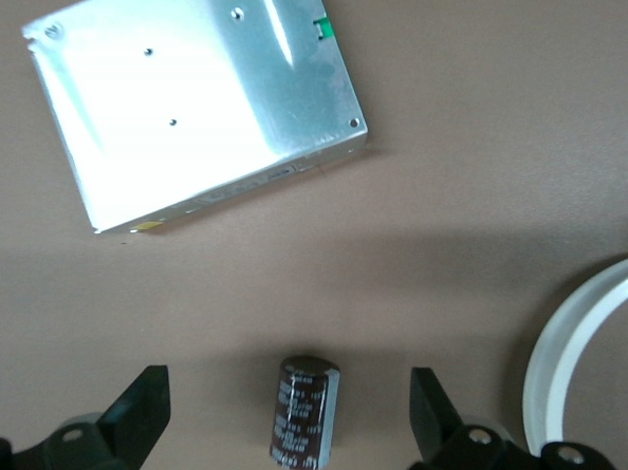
Q: How far off is the dark electrolytic capacitor at x=305, y=415 from whoever took this picture? A rough figure will do.
A: About 0.19 metres.
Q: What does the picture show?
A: A robot gripper's two black fingers on either side of a dark cylindrical capacitor on a brownish surface, with a silver metal box and part of a white ring nearby.
Q: Give me the range from the camera to the spot at x=606, y=384. A rough figure will do.
A: The spot at x=606, y=384 sits about 0.21 metres away.
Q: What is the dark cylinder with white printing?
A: An electrolytic capacitor
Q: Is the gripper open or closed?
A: Open
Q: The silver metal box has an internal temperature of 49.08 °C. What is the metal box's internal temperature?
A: 49.08 °C
Q: Which is at a greater distance from the camera, the spot at x=36, y=168 or the spot at x=75, y=141?
A: The spot at x=36, y=168, I'd say.
